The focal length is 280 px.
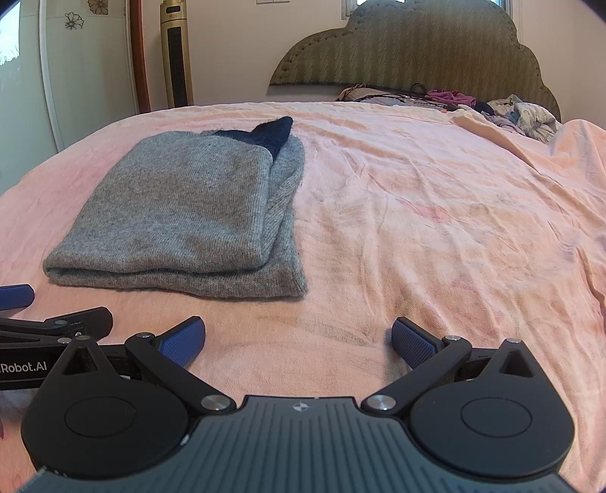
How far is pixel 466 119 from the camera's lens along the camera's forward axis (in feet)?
1.756

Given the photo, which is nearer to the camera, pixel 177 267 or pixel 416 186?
pixel 177 267

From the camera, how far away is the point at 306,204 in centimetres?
24.8

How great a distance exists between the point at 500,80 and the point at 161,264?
5.968 ft

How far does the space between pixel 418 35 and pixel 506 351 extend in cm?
156.8

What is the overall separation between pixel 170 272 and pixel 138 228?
0.052 meters

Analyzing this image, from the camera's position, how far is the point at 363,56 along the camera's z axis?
111.6cm

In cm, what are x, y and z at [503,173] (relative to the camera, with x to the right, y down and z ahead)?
(31.3, -12.7, 34.2)

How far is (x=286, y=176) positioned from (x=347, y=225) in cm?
6.9

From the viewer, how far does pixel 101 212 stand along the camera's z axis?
0.673 feet

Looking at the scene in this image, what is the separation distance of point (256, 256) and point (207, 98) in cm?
143.4

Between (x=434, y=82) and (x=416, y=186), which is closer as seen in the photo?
(x=416, y=186)

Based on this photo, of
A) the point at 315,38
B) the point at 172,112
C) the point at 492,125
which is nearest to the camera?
the point at 492,125

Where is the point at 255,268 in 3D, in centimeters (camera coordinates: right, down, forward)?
(-2.8, 0.8, 17.4)

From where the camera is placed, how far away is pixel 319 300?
0.175 meters

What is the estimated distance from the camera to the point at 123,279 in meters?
0.174

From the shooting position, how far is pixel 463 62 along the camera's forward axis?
3.467 ft

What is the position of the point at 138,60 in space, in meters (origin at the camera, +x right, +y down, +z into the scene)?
(-0.841, -1.013, 1.021)

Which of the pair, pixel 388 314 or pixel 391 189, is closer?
pixel 388 314

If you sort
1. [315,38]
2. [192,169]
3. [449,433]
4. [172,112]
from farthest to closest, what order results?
[315,38] > [172,112] > [192,169] > [449,433]

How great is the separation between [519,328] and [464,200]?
6.48 inches

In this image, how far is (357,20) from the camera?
0.996m

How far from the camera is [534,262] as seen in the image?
0.188 metres
